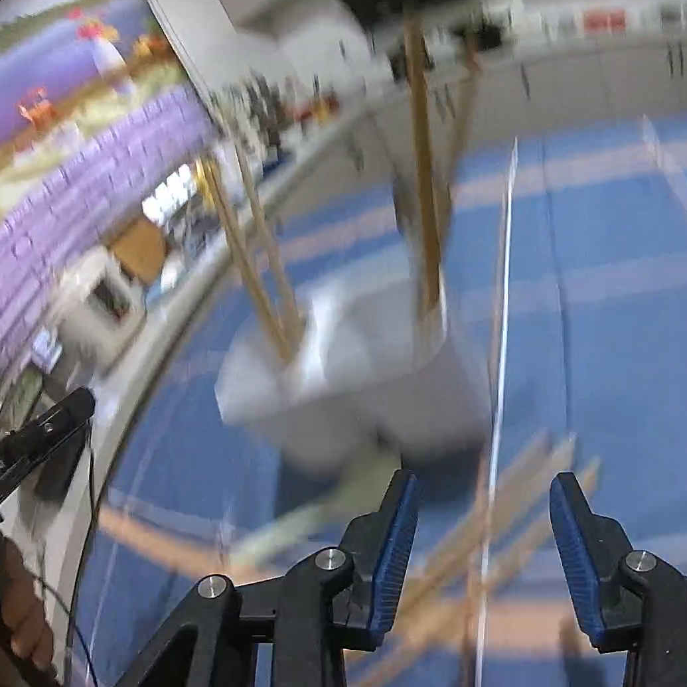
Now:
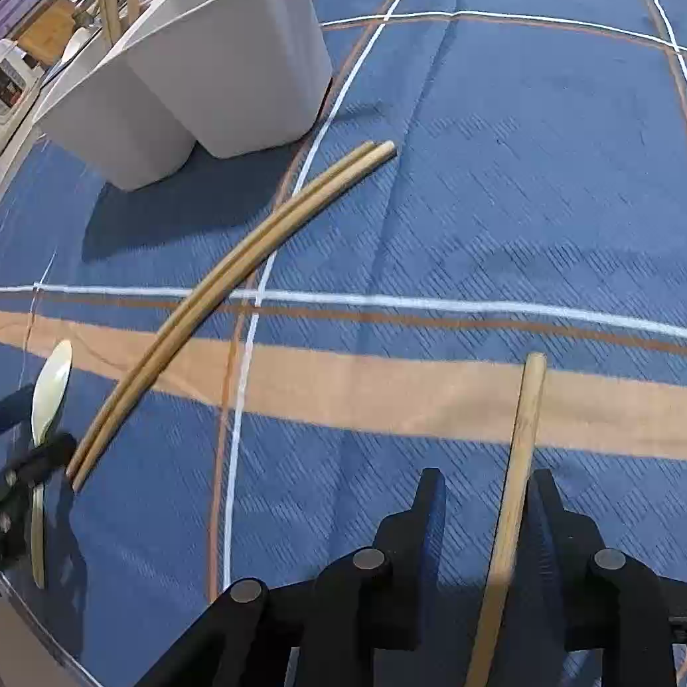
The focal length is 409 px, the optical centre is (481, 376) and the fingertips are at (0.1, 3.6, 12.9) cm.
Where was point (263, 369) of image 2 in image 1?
[501, 633]
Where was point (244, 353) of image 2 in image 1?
[479, 619]
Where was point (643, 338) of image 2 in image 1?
out of view
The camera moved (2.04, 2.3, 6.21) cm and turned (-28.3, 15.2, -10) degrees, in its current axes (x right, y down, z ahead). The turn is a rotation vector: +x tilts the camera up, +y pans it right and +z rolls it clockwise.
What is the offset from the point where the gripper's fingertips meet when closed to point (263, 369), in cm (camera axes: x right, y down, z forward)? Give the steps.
Same point in image 1: (501, 633)
Lens distortion: too large to triangulate
Estimated depth ~ 14.6 cm
Right of the camera ~ -8.7 cm
Down from the camera ~ -0.3 cm
Offset = (right, down, depth) - fingertips = (-8.7, -0.3, 14.6) - (0.1, 3.6, 12.9) = (-8.8, -3.9, 1.7) cm
Between the fingers? no
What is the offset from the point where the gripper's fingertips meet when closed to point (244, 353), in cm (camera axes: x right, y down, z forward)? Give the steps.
Same point in image 1: (479, 619)
Lens distortion: too large to triangulate
Estimated depth ~ 14.7 cm
Right of the camera ~ -9.7 cm
Down from the camera ~ -0.9 cm
Offset = (right, down, depth) - fingertips = (-9.7, -0.9, 14.7) - (0.1, 3.6, 12.9) = (-9.8, -4.5, 1.8) cm
Between the fingers? no
